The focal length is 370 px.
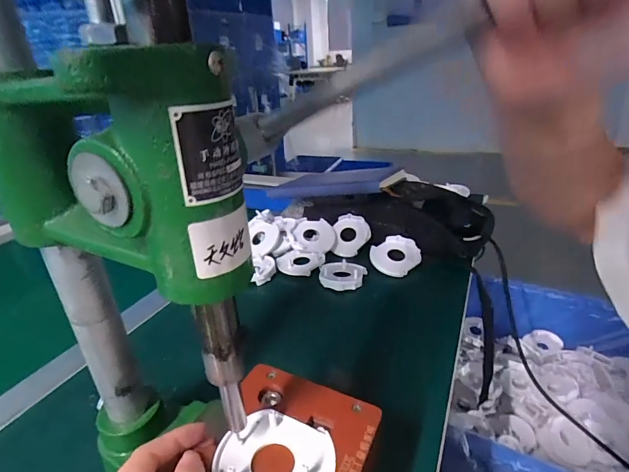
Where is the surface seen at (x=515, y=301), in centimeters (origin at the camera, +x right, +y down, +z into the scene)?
(42.4, 13.7, 77.8)

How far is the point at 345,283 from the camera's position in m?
0.478

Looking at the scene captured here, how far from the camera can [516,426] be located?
0.622 meters

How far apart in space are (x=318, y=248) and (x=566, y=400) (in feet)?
1.655

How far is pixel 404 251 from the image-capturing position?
540mm

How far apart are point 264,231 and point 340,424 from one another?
15.02 inches

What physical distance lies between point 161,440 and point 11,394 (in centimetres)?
25.2

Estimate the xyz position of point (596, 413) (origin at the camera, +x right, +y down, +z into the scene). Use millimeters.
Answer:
(471, 297, 618)

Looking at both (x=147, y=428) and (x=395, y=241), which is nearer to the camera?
(x=147, y=428)

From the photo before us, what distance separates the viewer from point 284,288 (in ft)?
1.668

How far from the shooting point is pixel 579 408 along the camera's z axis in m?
0.624

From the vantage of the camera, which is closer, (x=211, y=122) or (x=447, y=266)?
(x=211, y=122)

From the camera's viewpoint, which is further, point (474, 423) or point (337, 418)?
point (474, 423)

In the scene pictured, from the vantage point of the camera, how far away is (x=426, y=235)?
22.86 inches

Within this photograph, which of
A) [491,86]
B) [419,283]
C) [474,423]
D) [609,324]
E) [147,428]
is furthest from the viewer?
[609,324]

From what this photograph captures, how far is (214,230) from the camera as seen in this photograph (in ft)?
0.476

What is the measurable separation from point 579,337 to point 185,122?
87.5 cm

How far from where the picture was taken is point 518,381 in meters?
0.711

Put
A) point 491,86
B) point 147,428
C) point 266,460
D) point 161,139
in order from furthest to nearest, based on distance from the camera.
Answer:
1. point 147,428
2. point 266,460
3. point 491,86
4. point 161,139

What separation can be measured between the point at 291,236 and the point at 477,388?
0.445 m

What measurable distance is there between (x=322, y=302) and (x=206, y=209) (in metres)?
0.368

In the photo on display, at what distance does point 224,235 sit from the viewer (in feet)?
0.490

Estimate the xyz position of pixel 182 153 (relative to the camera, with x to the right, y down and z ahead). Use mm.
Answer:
(-46, -29, 129)
